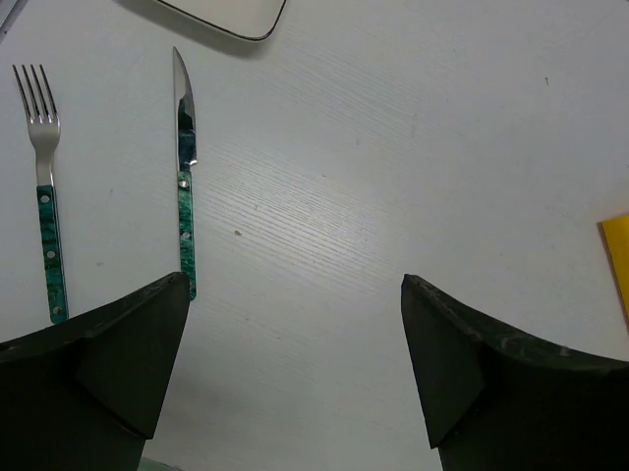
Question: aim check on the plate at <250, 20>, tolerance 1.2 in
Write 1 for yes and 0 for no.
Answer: 0

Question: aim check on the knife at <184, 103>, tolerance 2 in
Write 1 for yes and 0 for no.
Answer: 0

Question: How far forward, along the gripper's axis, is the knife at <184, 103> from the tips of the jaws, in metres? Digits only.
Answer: 0.241

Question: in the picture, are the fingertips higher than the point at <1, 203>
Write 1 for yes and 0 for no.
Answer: 0

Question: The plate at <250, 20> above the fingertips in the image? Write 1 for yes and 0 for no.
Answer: 1

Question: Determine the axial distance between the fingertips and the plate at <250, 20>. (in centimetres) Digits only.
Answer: 32.6

